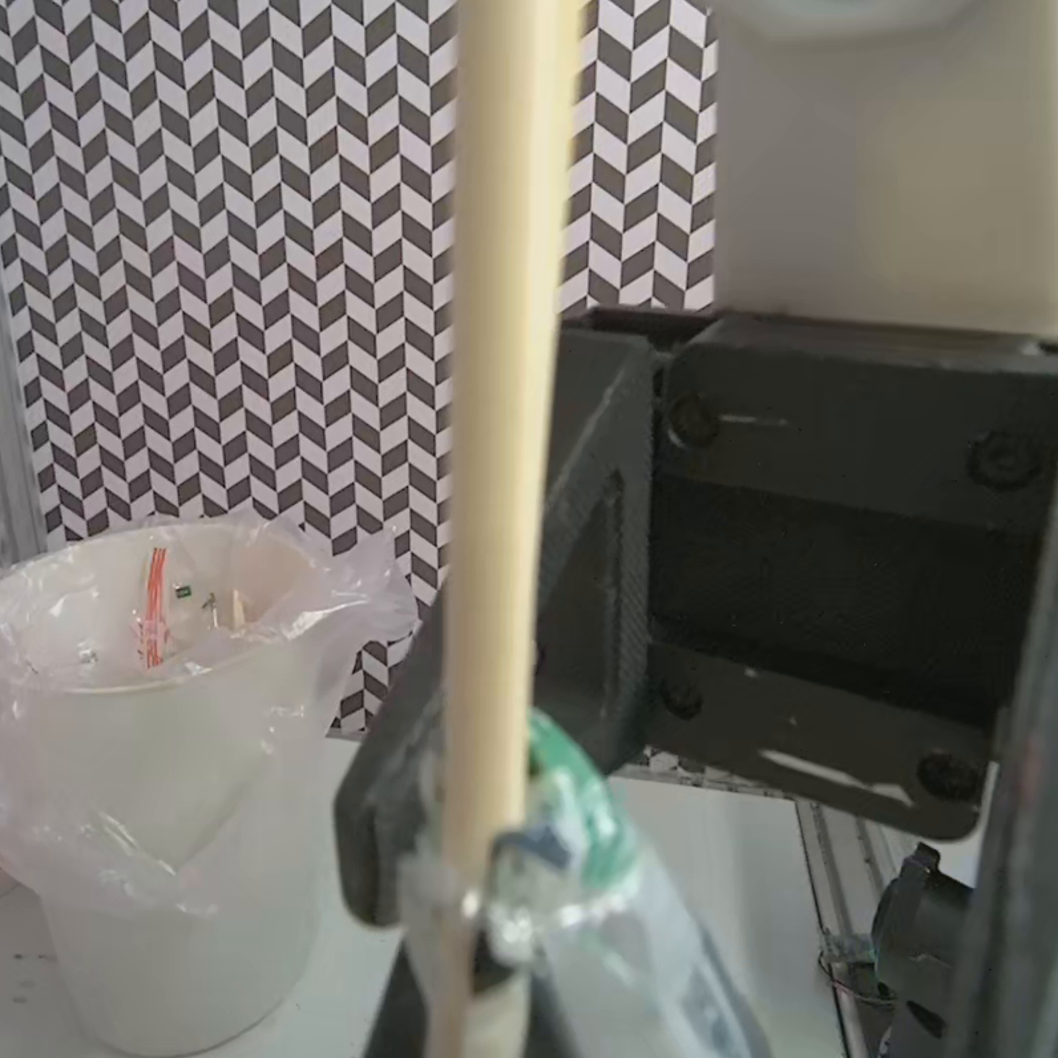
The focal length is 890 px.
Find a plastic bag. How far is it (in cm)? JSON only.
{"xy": [137, 767], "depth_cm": 42.4}
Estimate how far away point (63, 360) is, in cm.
76.5
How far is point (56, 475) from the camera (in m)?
0.800
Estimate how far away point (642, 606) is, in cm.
14.9
